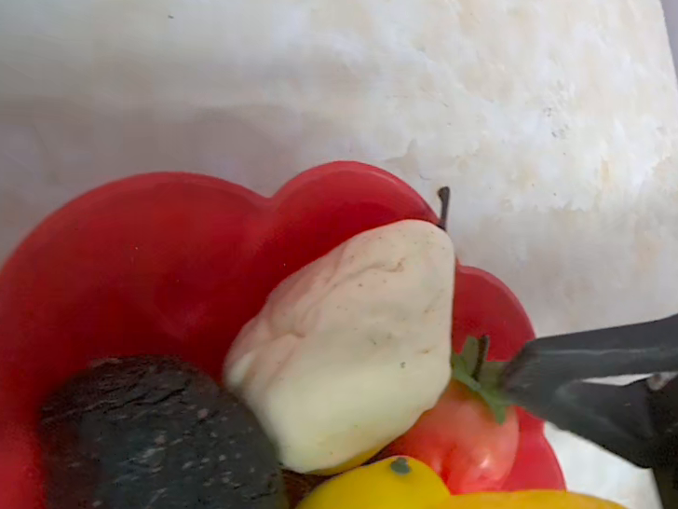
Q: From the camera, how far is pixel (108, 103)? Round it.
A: Maybe 24 cm.
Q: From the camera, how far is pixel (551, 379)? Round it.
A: Maybe 13 cm.
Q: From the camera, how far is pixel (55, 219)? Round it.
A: Maybe 18 cm.
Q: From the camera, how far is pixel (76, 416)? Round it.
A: Maybe 18 cm.
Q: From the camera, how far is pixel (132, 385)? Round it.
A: Maybe 18 cm.
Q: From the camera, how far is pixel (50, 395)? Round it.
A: Maybe 19 cm.
